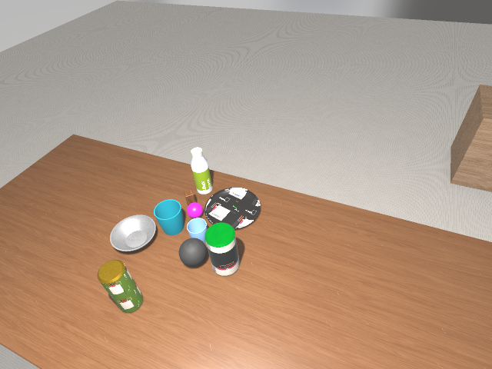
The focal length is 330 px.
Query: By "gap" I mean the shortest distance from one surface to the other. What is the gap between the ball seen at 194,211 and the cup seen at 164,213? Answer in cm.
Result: approx. 1.7cm
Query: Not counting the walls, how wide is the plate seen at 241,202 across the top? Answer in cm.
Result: approx. 14.8cm
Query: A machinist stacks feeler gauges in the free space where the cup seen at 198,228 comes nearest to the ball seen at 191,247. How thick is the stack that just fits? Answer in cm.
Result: approx. 0.6cm
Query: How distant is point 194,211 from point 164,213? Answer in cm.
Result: approx. 8.0cm
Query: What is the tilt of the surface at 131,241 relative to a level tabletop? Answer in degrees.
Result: approx. 1°
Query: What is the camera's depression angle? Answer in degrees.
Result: approx. 44°
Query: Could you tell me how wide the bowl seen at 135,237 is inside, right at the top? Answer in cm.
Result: approx. 11.0cm
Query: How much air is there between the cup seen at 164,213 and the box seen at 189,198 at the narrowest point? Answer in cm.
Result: approx. 3.5cm
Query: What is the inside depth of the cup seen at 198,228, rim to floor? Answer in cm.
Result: approx. 5.3cm
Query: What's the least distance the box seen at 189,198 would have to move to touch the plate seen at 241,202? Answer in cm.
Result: approx. 2.6cm
